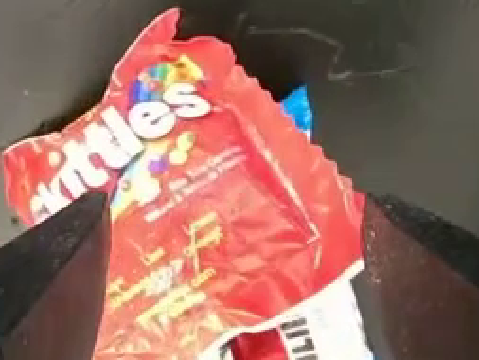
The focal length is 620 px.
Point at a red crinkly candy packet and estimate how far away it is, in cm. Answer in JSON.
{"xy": [233, 205], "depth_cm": 12.6}
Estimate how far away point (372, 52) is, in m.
0.15
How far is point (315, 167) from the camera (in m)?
0.12
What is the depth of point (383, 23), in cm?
14.9
